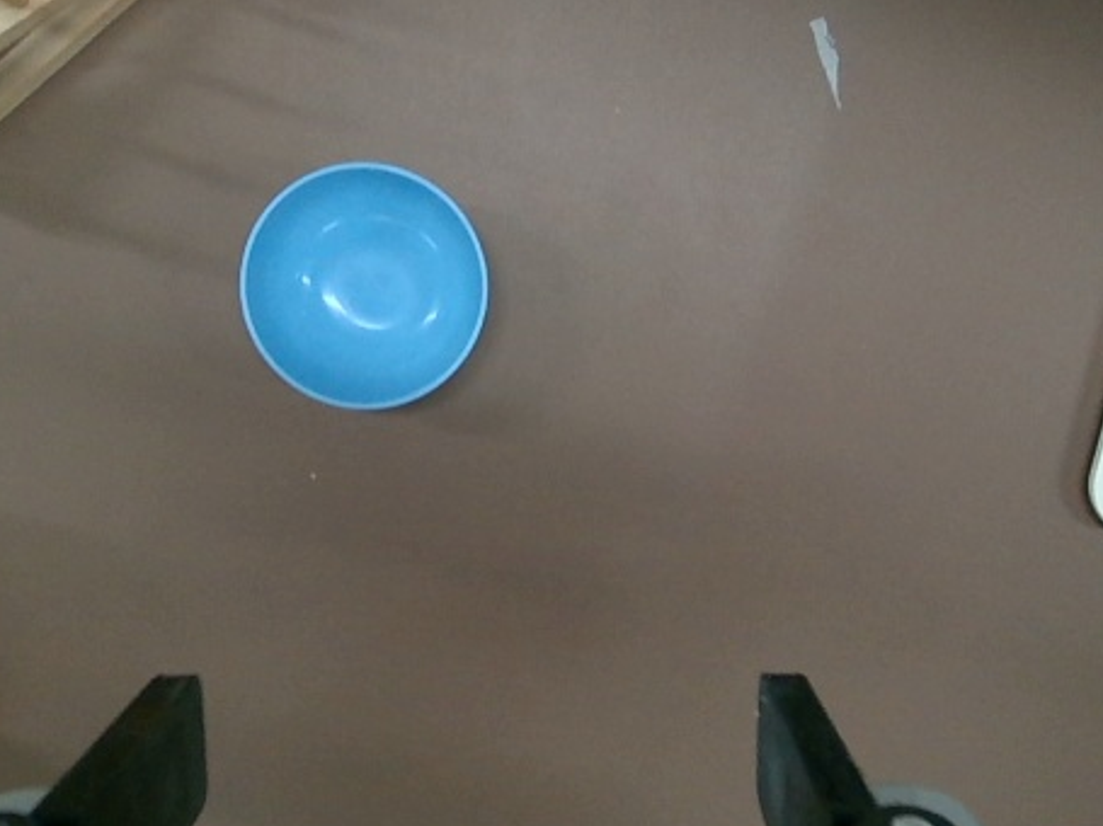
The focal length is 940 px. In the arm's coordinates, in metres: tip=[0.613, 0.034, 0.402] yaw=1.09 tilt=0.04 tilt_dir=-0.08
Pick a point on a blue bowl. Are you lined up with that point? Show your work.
Blue bowl: at (367, 284)
Spot straight below the gripper: (517, 361)
Gap right in the picture ≈ -0.086 m
Gap up in the picture ≈ 0.049 m
Picture right, in the arm's axes = (cos(yaw), sin(yaw)) = (cos(1.09), sin(1.09)) = (0.462, 0.887)
Picture up, in the arm's axes = (-sin(yaw), cos(yaw)) = (-0.887, 0.462)
Move = gap right * picture right + gap up * picture up = -0.086 * (0.462, 0.887) + 0.049 * (-0.887, 0.462) = (-0.083, -0.054) m
Target = tip + move = (0.613, 0.034) + (-0.083, -0.054) = (0.530, -0.020) m
Distance to move = sqrt((-0.083)^2 + (-0.054)^2) = 0.099 m
Lined up (within 0.02 m)? 0.099 >= 0.02, so no
